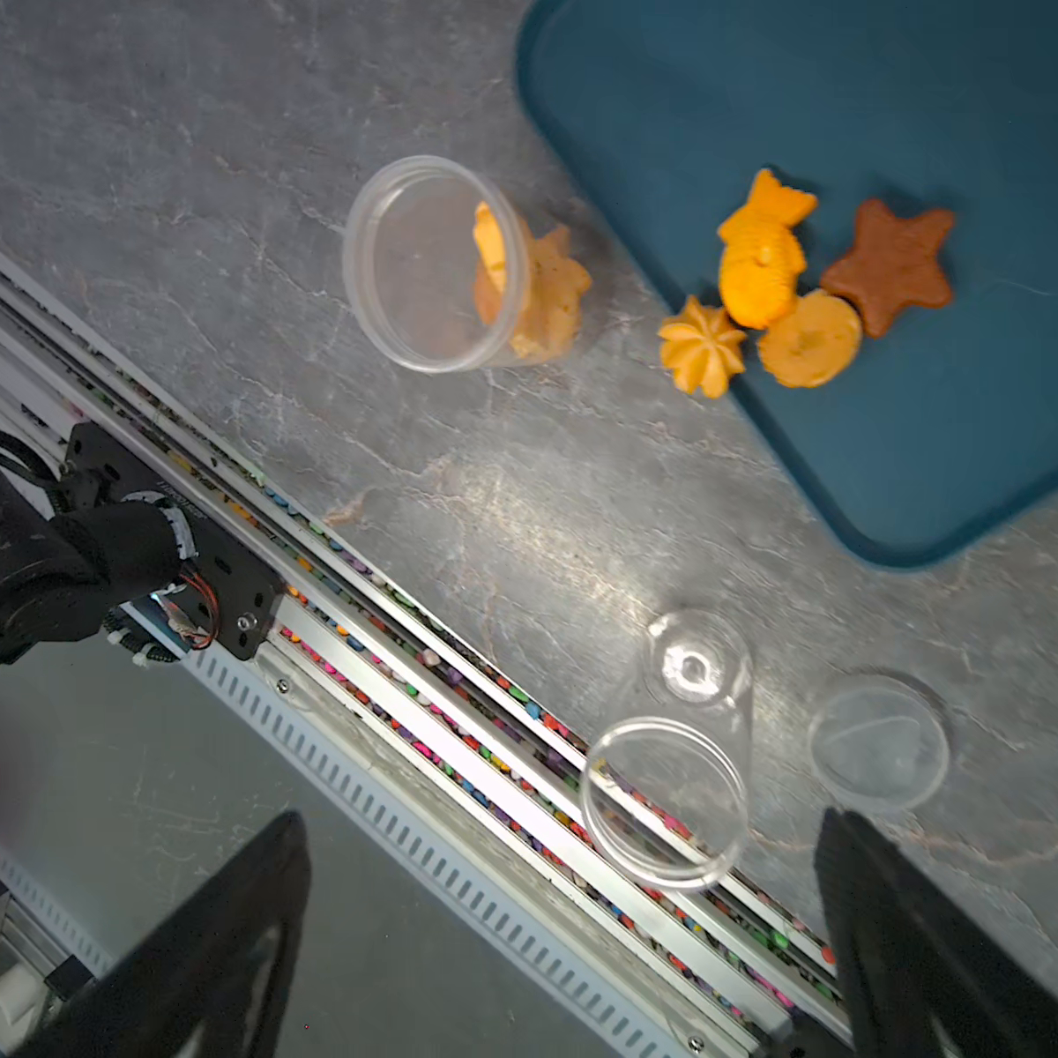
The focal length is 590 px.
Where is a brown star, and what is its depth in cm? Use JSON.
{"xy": [888, 273], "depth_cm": 24.8}
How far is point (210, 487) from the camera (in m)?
0.43
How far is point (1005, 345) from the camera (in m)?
0.25
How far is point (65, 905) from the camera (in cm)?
56.8
